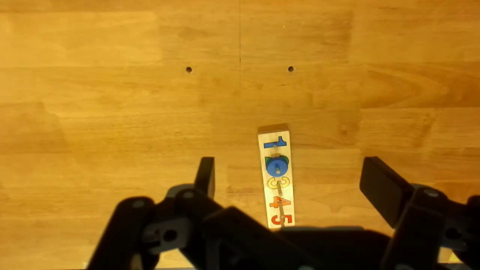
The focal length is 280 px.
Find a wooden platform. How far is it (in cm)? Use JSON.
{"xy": [265, 176], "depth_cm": 50.7}
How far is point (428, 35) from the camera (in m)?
0.41
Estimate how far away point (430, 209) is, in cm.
9.9
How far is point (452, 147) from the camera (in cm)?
48.7
